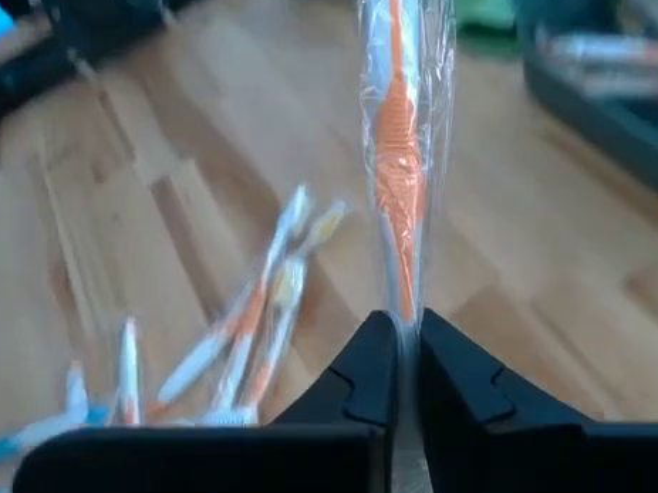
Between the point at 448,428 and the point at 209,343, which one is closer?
the point at 448,428

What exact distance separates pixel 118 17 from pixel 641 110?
51.3 centimetres

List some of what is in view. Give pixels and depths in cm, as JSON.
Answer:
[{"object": "orange toothbrush", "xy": [400, 161], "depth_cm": 12.7}]

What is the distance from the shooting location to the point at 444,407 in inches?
2.78

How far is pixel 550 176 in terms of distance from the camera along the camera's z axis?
0.295 metres

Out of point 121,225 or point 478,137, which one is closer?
point 478,137

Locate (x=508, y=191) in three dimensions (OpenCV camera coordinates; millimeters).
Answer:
(120, -37, 299)

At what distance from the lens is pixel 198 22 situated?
508 millimetres

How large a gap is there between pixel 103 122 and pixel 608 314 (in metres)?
0.469

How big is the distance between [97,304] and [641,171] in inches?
15.18

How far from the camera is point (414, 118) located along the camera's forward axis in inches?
5.20

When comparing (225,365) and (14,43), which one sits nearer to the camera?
(225,365)

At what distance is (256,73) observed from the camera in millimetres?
437

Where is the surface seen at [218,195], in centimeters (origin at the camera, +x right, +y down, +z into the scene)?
(-8.8, -4.1, 37.6)

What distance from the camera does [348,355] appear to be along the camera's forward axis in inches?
3.10

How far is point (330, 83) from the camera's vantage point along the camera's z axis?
40.1cm

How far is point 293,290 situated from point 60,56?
1.357 ft

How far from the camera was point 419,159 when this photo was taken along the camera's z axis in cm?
12.8
